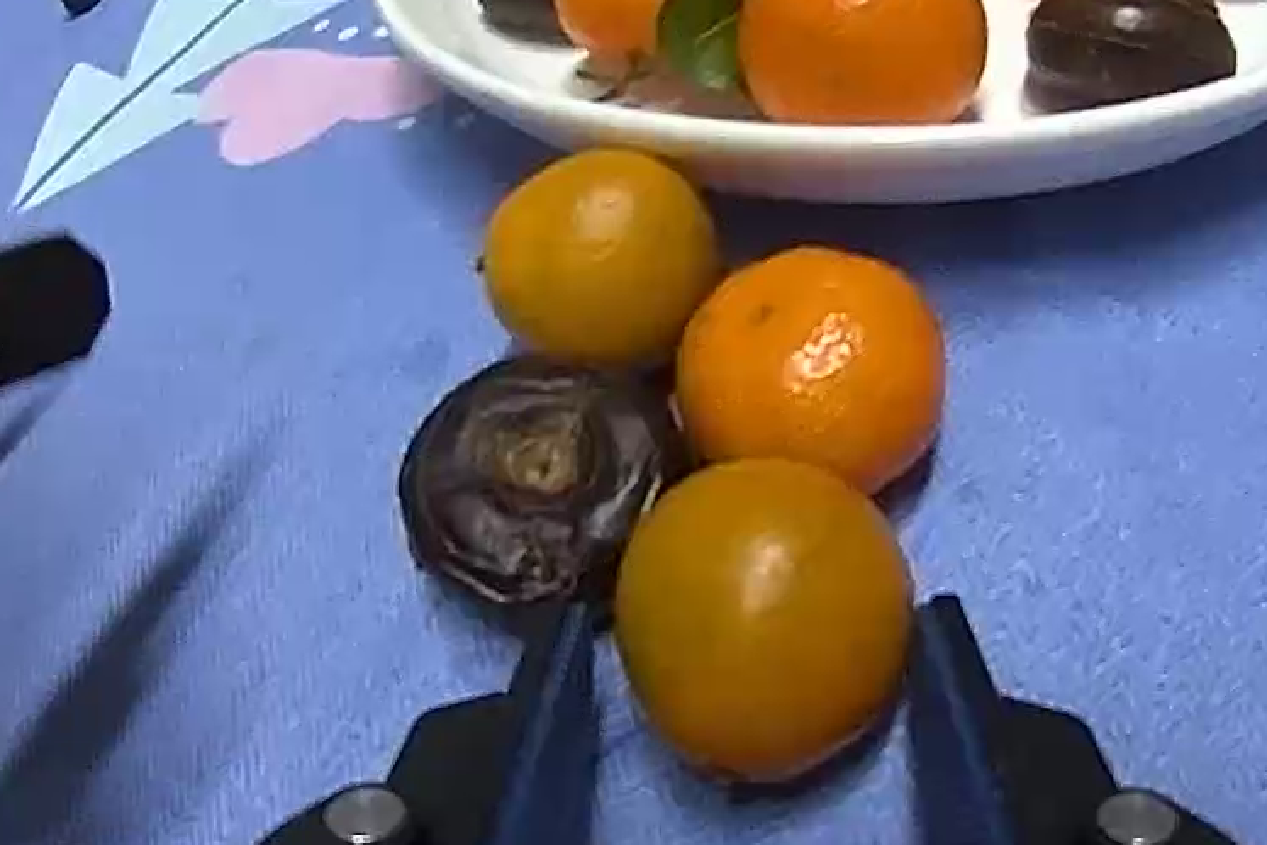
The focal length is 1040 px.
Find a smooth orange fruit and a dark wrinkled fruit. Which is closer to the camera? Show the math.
Smooth orange fruit: at (760, 616), depth ≈ 10.8 cm
Dark wrinkled fruit: at (531, 474), depth ≈ 13.8 cm
Depths: 10.8 < 13.8
Answer: smooth orange fruit
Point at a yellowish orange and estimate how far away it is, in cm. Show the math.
Pixel: (601, 253)
Edges: (539, 355), (659, 160)
Apparent span = √((659 - 539)² + (355 - 160)²) = 229 px
Real span ≈ 3.5 cm
Distance from the camera = focal length × real span / apparent span = 1040 × 3.5 / 229 = 15.9 cm
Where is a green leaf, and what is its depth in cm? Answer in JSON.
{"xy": [711, 5], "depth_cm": 18.8}
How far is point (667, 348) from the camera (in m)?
0.15
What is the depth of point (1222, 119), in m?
0.15
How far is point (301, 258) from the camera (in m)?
0.21
